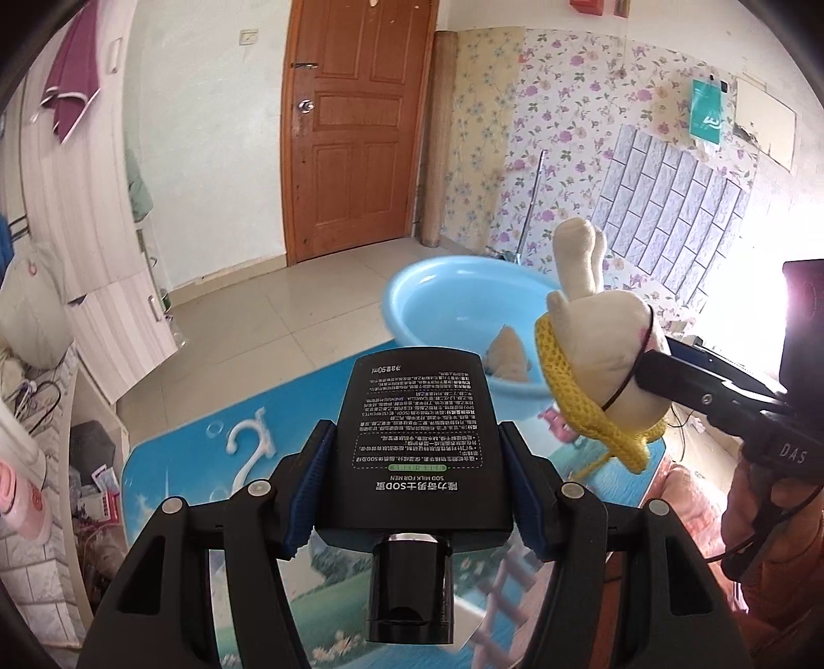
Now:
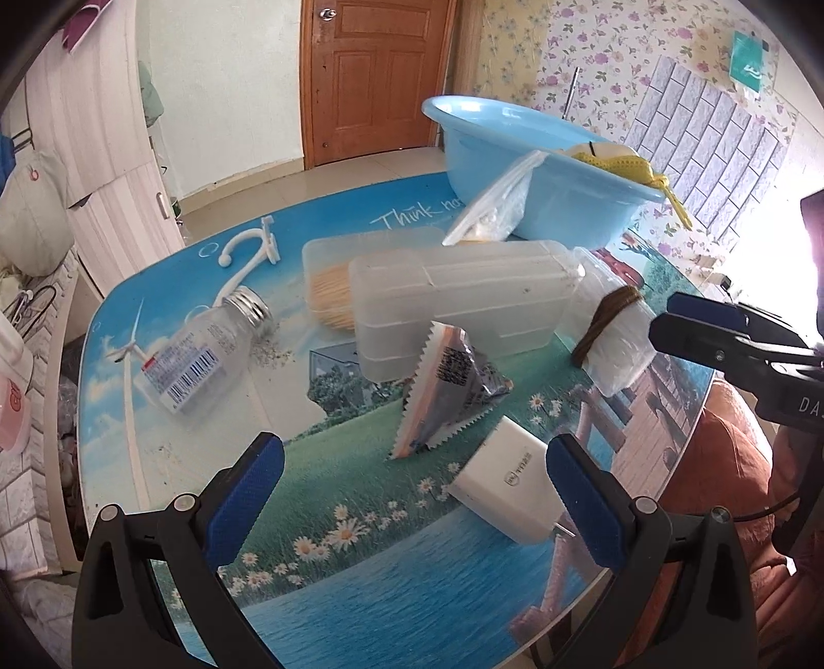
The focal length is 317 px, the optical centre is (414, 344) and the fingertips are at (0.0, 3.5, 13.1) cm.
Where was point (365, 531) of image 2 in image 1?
[355, 645]
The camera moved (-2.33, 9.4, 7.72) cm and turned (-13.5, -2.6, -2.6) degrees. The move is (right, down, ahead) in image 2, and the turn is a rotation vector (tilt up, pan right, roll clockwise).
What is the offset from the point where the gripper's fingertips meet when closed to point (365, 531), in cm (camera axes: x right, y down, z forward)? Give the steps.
Match in image 1: (355, 645)
Lens distortion: too large to triangulate
Estimated depth ≈ 11.7 cm
Right of the camera ≈ -2.1 cm
Down from the camera ≈ 8.0 cm
Offset = (right, down, depth) - fingertips = (-2.1, 8.0, 11.7) - (0.0, 3.5, 13.1) = (-2.1, 4.5, -1.4) cm
Between the fingers? no
